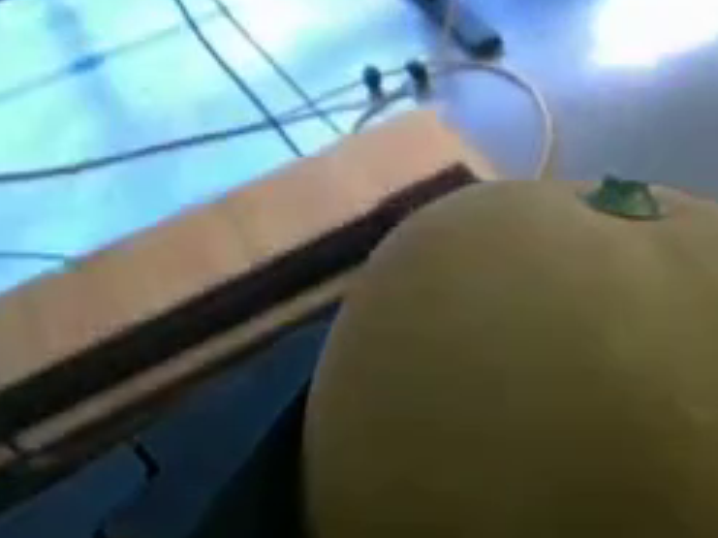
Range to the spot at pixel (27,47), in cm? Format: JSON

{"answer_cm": 297.7}

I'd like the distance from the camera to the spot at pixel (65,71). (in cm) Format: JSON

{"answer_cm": 280.3}

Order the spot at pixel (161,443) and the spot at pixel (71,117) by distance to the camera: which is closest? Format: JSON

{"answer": "spot at pixel (161,443)"}

